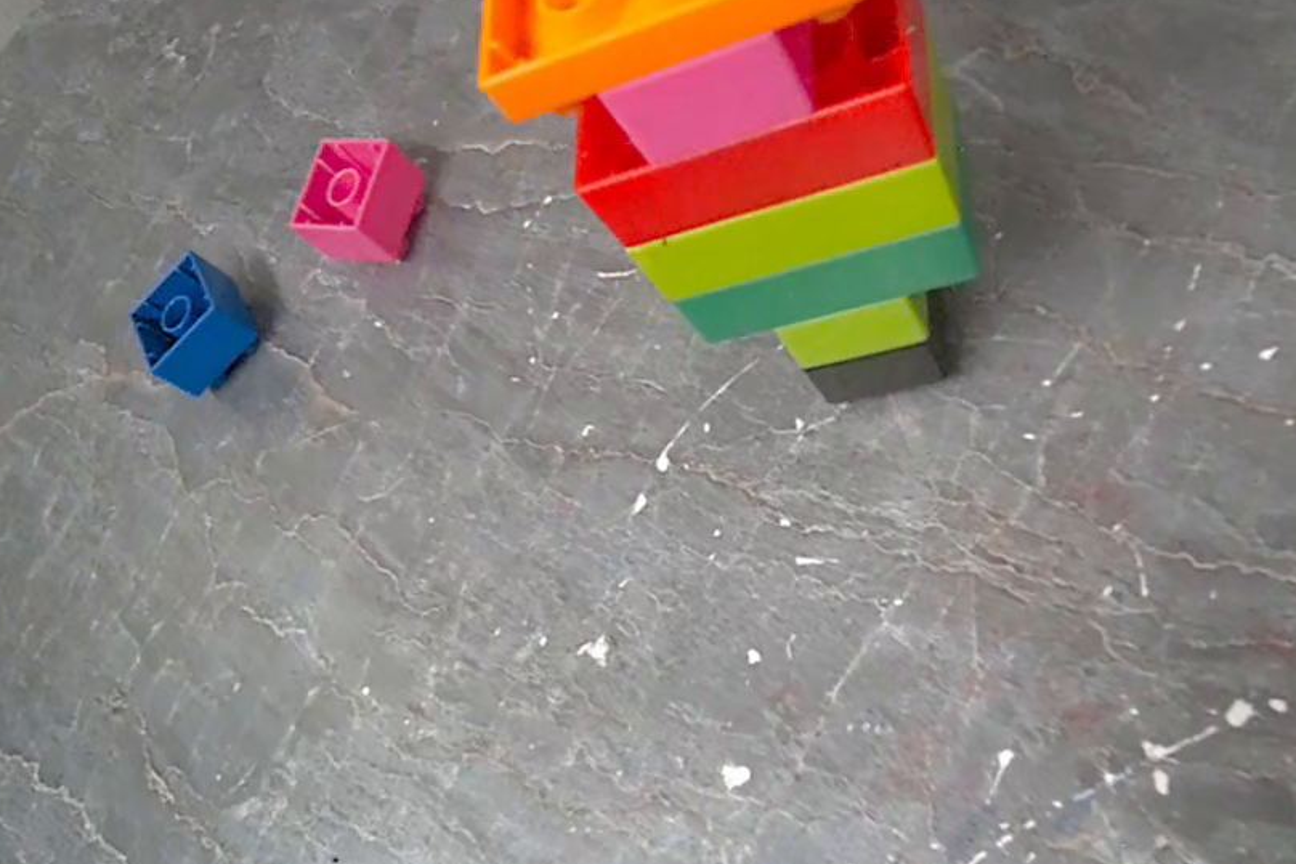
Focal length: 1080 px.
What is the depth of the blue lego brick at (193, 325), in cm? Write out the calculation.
Actual span ≈ 3.8 cm
Endpoints: (149, 370), (234, 285)
Span in the image = √((234 − 149)² + (370 − 285)²) = 120 px
Distance = focal length × actual span ÷ span in the image = 1080 × 3.8 ÷ 120 = 34.2 cm
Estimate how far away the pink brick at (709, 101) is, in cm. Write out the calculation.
Actual span ≈ 3.3 cm
Endpoints: (624, 132), (812, 66)
Span in the image = √((812 − 624)² + (132 − 66)²) = 199 px
Distance = focal length × actual span ÷ span in the image = 1080 × 3.3 ÷ 199 = 17.9 cm
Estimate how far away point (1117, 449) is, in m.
0.250
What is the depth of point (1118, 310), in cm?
25.9
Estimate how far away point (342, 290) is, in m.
0.374
